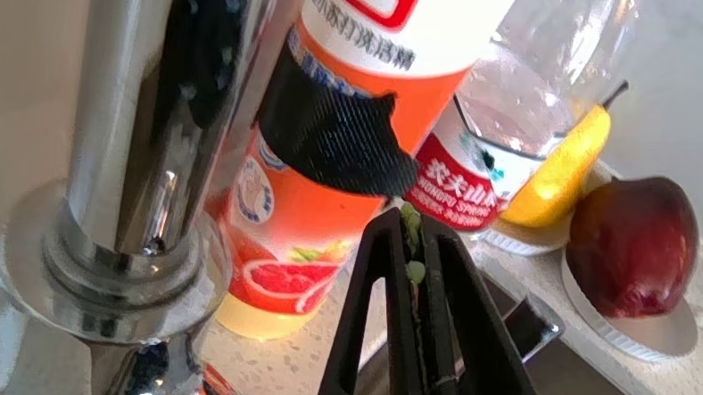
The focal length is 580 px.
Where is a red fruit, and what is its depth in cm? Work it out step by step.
Position in the image: (631, 246)
Edge pixels: (627, 180), (637, 317)
Size in the image = sqrt((637 - 627)**2 + (317 - 180)**2) = 137 px
Actual size ~ 8.5 cm
Distance = focal length * actual size / size in the image = 580 * 8.5 / 137 = 36.0 cm
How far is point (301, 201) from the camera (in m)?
0.19
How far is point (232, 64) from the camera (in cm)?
8.4
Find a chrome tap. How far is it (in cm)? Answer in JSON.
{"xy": [139, 156], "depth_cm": 9.1}
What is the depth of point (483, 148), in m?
0.23
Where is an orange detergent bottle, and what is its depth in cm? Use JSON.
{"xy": [307, 214], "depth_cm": 19.2}
